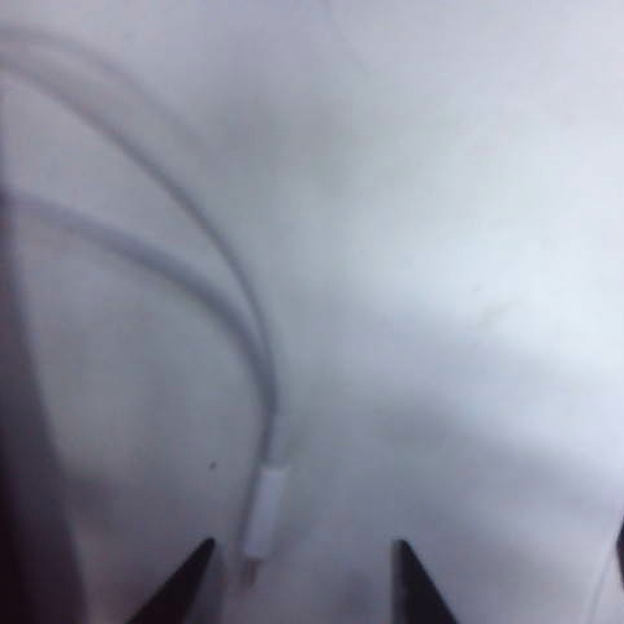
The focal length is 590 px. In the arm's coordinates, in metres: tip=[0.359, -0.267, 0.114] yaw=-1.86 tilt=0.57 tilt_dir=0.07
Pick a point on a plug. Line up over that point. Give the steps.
Plug: pixel (264, 505)
Spot straight below the gripper: (348, 499)
Offset right in the image: about -0.018 m
Offset up in the image: about -0.002 m
Image right, in the arm's axes = (cos(yaw), sin(yaw)) = (cos(-1.86), sin(-1.86)) = (-0.285, -0.958)
Image up, in the arm's axes = (-sin(yaw), cos(yaw)) = (0.958, -0.285)
Move = offset right * image right + offset up * image up = -0.018 * (-0.285, -0.958) + (-0.002) * (0.958, -0.285) = (0.003, 0.018) m
New position = tip + move = (0.359, -0.267) + (0.003, 0.018) = (0.362, -0.249) m
Length of the move = sqrt(0.003^2 + 0.018^2) = 0.018 m
Lined up before moving (within 0.02 m)? 0.018 < 0.02, so yes
